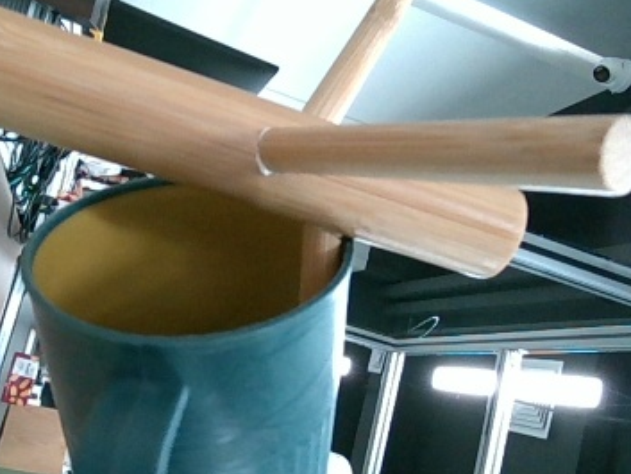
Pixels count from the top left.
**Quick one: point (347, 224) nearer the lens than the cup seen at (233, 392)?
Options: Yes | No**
No

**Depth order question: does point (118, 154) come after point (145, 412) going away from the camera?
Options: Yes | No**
Yes

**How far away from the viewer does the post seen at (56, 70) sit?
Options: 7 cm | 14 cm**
14 cm

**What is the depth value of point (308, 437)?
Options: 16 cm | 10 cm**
16 cm

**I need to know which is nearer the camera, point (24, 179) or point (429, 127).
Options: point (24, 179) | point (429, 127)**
point (429, 127)

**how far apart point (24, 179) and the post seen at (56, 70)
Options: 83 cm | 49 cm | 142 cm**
142 cm

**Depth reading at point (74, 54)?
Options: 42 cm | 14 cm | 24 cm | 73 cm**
14 cm

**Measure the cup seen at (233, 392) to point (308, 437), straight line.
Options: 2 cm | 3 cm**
3 cm

